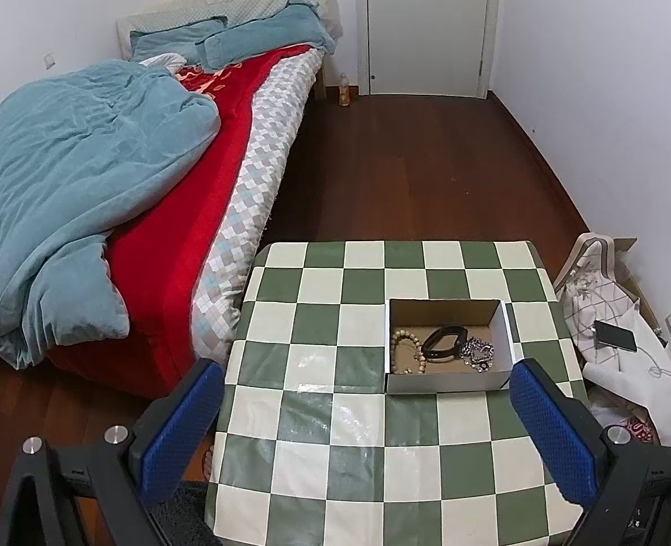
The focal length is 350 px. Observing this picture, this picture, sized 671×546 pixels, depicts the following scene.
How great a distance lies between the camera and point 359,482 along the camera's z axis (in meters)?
0.401

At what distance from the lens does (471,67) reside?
196.7cm

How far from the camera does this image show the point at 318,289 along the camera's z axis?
2.016 feet

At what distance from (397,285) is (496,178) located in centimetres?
122.4

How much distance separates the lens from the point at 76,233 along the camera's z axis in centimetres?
54.9

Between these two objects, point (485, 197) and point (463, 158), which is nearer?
point (485, 197)

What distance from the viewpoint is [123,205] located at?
64.4cm

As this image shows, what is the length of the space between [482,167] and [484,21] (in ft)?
3.724

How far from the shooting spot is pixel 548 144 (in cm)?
141.7

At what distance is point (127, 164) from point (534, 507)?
103.4 centimetres

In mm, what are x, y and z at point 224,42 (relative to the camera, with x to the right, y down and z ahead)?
(-661, -1291, 1598)

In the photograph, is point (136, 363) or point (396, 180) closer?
point (136, 363)

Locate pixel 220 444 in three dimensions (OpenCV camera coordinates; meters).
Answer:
(-0.171, 0.249, 0.444)

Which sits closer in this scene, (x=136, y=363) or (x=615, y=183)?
(x=136, y=363)

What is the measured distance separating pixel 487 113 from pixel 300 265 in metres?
2.005

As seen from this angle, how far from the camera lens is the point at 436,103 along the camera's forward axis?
2.098 meters

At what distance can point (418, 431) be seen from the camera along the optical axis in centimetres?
43.8

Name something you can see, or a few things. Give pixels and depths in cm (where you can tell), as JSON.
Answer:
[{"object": "shallow cardboard box", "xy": [447, 381], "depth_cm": 43.9}, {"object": "black band", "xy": [441, 343]}, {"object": "silver chain bracelet", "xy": [478, 353]}, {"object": "bed", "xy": [134, 213], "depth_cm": 67.7}, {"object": "wooden bead bracelet", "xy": [408, 350]}]
